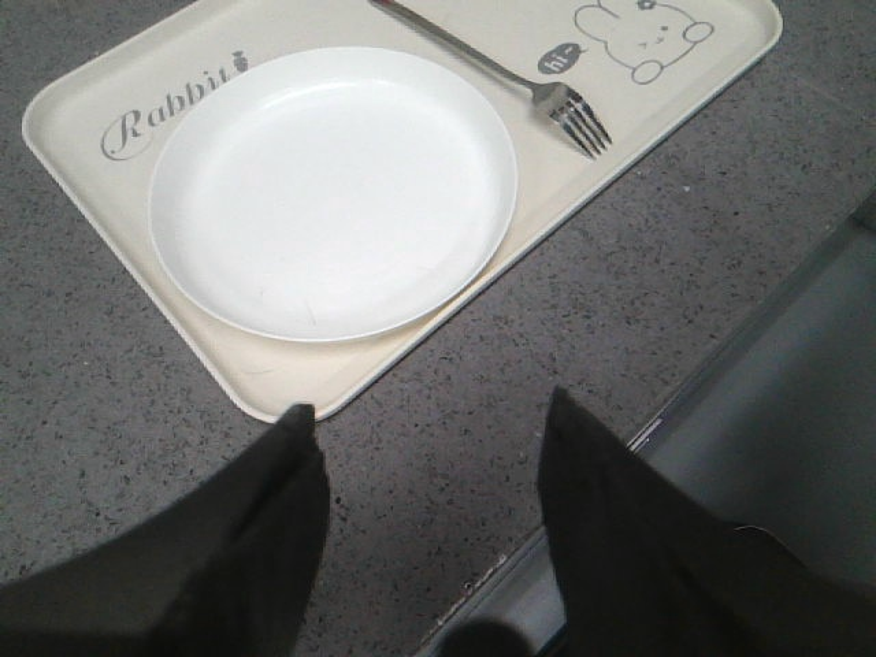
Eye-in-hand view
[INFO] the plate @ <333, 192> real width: 18.3 cm
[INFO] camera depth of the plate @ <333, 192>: 35.3 cm
